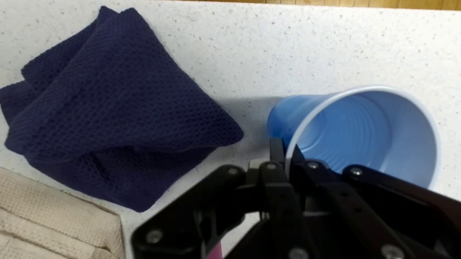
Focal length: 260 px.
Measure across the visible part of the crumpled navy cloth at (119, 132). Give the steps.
Real size ≈ 17.6 cm
Edge pixels: (46, 50), (169, 187)
Size in pixels = √((169 − 46)² + (187 − 50)²) = 184 px
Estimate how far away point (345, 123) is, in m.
0.232
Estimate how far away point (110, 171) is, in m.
0.267
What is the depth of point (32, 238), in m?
0.298
